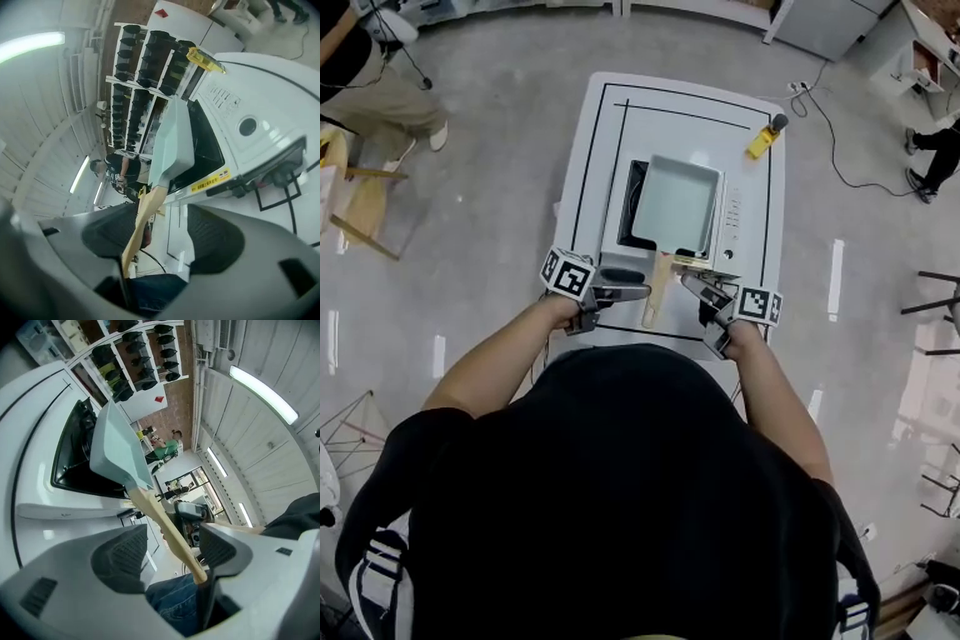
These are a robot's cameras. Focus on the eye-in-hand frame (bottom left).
Has the surface at <163, 415> got more than 1 m of space between it and the camera?
Yep
Along the viewing direction, how far away is the surface at <241, 471> (m)? Tell me briefly.
From the lens, the surface at <241, 471> is about 2.23 m away.
Next, the distance between the surface at <211, 398> and the surface at <244, 501>. Report lengths in m. Tell me briefly.
The distance from the surface at <211, 398> to the surface at <244, 501> is 3.58 m.
Quick one: depth of the surface at <170, 470> (m)? Tell me briefly.
The surface at <170, 470> is at a depth of 4.69 m.
